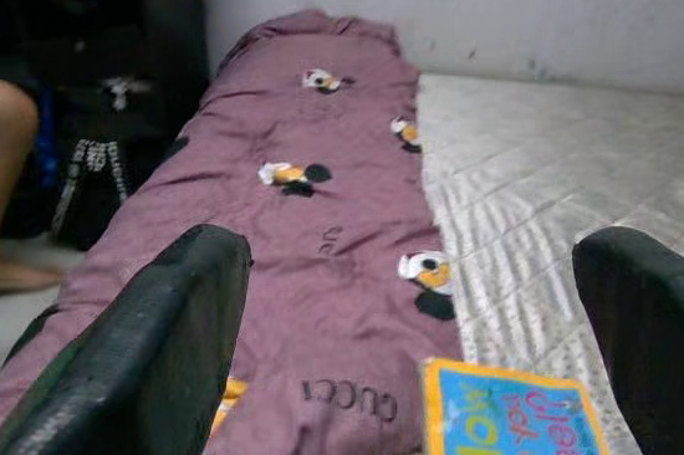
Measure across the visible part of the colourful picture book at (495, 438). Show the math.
True span ≈ 16.6 cm
Opposite edges: (425, 438), (605, 438)
Span in the image = 605 - 425 = 180 px
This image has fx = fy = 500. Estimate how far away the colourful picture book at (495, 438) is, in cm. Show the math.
Depth = focal length × true span / span in the image = 500 × 16.6 / 180 = 46.1 cm
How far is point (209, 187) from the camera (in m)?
0.765
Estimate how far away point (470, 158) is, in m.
0.968
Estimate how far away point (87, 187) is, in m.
1.181
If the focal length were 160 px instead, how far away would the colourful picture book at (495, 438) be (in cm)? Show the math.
Depth = focal length × true span / span in the image = 160 × 16.6 / 180 = 14.8 cm
